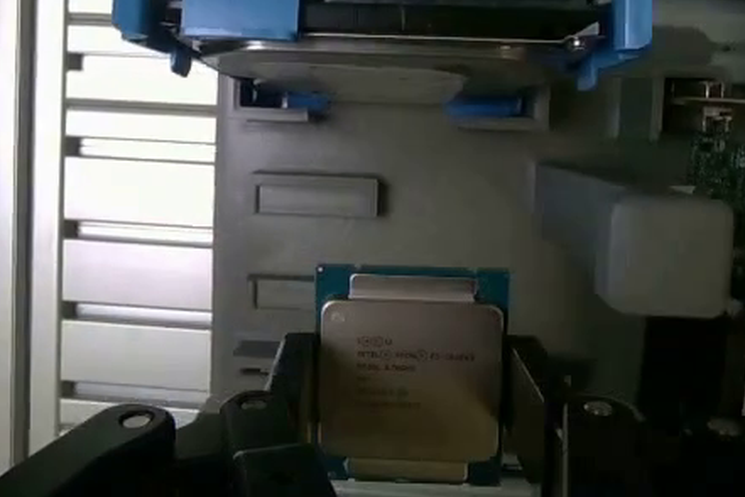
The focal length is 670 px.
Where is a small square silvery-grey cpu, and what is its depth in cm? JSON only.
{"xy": [409, 374], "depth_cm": 13.8}
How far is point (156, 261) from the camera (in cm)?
31.7
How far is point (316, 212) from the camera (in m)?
0.29
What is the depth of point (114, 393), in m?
0.33
